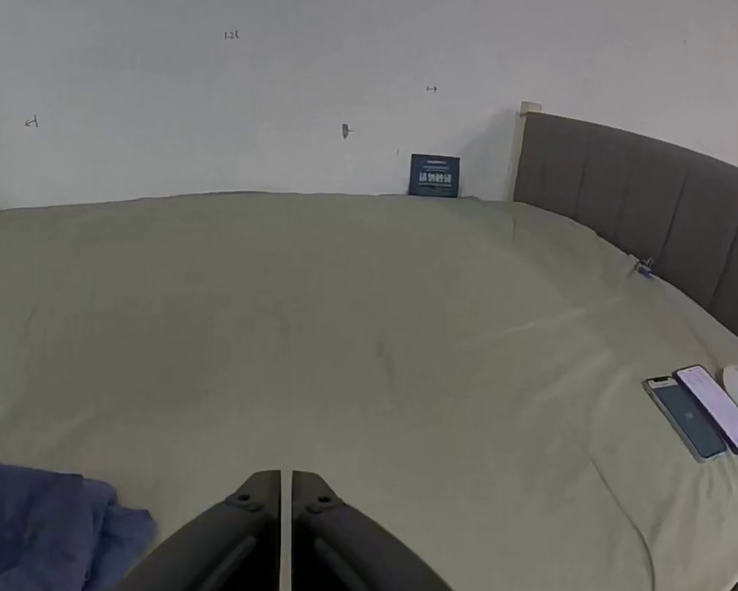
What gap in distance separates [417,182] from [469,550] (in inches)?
45.61

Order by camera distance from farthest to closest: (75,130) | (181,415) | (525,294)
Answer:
(75,130), (525,294), (181,415)

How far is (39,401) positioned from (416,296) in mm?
495

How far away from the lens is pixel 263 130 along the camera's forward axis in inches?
41.75

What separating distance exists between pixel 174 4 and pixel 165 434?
112.5 centimetres

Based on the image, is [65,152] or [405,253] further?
[65,152]

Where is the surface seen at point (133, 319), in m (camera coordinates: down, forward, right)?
(0.031, 0.434, -0.292)

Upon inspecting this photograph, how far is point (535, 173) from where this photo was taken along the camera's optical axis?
1.15 m

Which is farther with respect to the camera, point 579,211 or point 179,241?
point 579,211

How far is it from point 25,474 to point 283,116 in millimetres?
1092

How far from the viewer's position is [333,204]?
39.77 inches

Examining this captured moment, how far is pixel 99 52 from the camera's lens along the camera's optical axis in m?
0.80

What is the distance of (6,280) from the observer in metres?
0.47

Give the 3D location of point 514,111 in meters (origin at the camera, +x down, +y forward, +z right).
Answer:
(-0.621, 1.234, 0.522)

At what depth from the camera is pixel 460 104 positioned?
118.2cm

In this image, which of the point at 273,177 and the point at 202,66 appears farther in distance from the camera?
the point at 273,177

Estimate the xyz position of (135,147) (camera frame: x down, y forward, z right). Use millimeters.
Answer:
(-443, 965, -666)

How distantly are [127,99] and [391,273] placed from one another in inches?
36.34

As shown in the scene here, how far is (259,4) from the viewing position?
2.911 ft

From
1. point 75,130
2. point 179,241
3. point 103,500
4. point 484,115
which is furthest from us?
point 484,115

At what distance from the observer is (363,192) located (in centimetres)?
123.7

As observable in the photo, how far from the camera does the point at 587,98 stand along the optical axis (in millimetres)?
1276

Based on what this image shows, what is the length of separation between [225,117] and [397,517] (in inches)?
42.92
